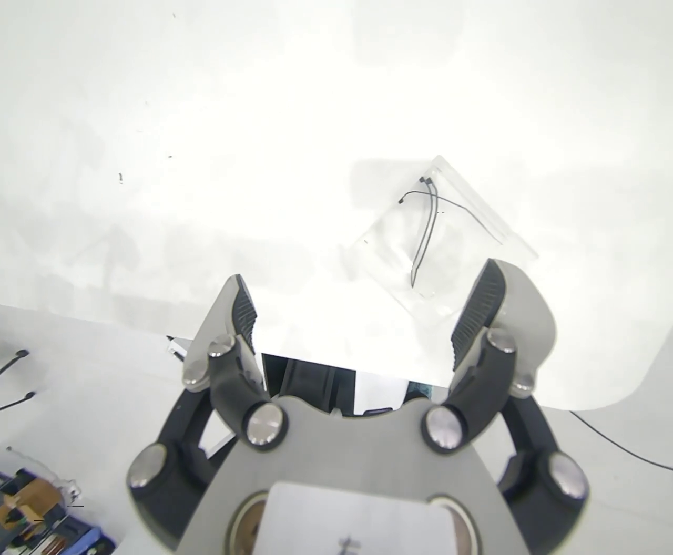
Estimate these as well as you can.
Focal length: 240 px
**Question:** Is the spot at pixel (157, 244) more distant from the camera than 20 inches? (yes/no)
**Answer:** No

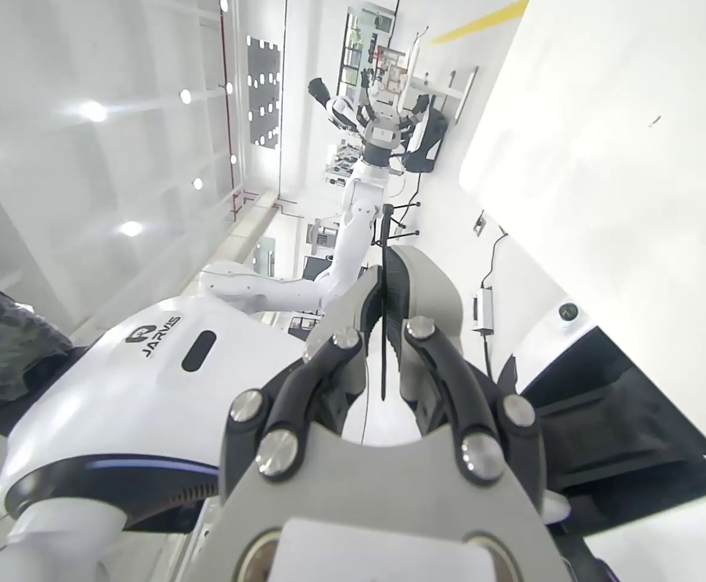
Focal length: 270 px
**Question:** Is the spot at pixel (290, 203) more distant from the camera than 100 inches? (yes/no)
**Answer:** Yes

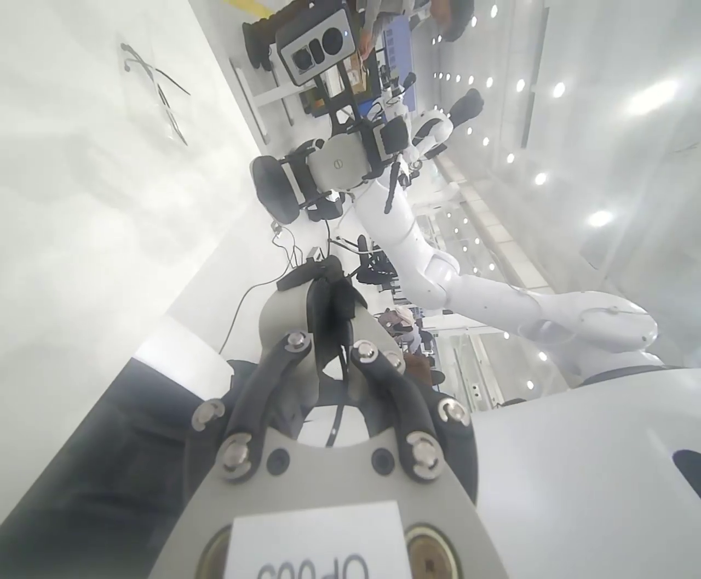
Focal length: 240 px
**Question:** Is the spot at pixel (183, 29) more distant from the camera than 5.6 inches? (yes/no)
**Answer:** Yes

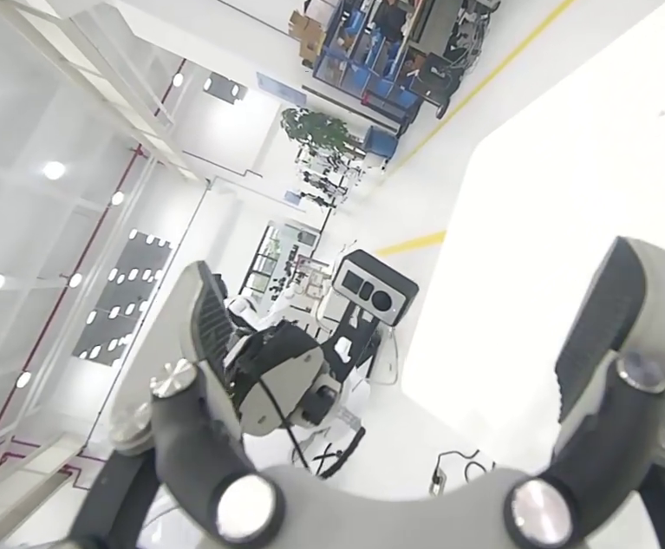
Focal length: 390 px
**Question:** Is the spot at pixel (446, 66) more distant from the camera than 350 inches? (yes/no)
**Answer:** No

